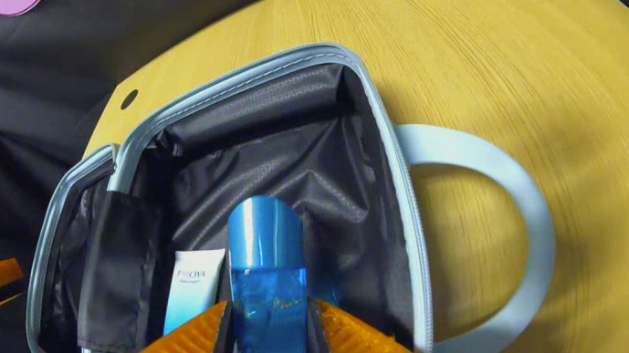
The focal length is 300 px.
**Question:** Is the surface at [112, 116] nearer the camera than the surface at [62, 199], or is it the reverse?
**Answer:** the surface at [62, 199]

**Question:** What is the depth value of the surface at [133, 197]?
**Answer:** 22.0 centimetres

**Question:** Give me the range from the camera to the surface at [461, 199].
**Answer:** 17.7 centimetres

